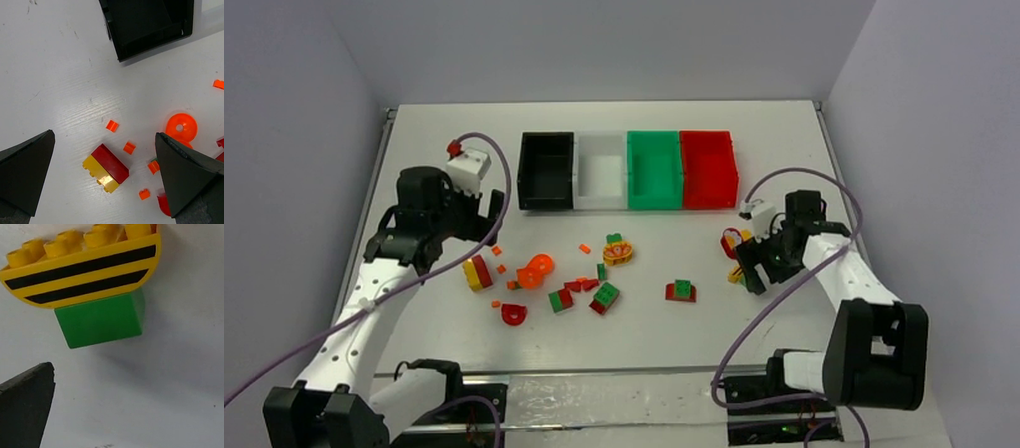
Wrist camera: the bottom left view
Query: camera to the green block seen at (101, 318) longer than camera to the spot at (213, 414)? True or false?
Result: false
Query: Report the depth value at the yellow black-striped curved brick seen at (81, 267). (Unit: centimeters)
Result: Approximately 12.6 cm.
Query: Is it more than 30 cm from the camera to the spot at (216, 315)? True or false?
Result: false
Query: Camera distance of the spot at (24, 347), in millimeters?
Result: It's 185 mm away.
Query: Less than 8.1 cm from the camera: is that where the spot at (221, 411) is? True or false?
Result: false
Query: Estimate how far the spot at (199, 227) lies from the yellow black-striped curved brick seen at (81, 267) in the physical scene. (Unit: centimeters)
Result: The distance is about 5.6 cm.
